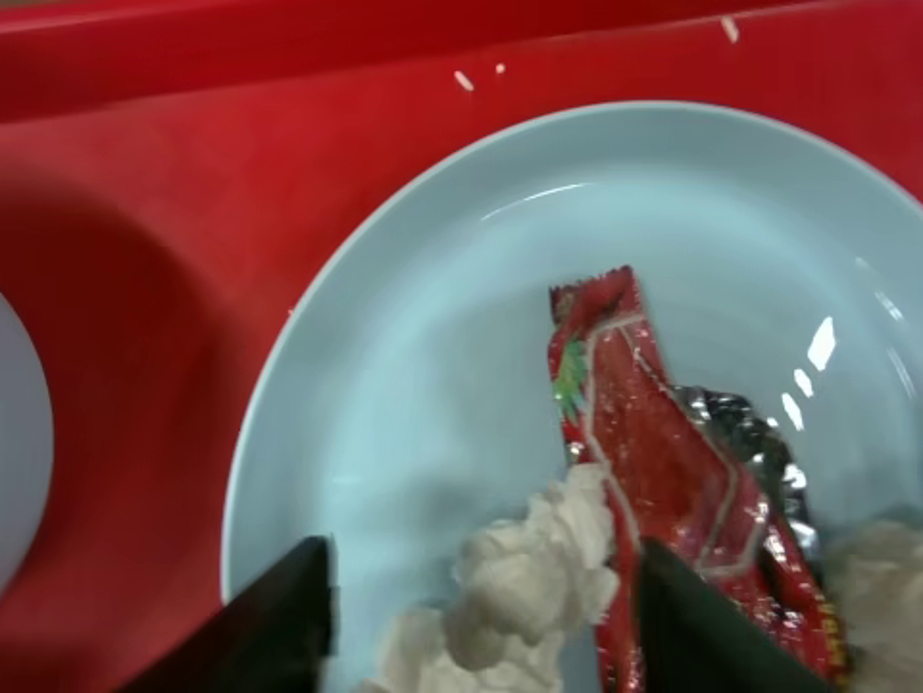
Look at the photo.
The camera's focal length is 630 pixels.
the red tray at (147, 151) L/R of the jaws: left
fingertip plane to the red tray: 7.3 cm
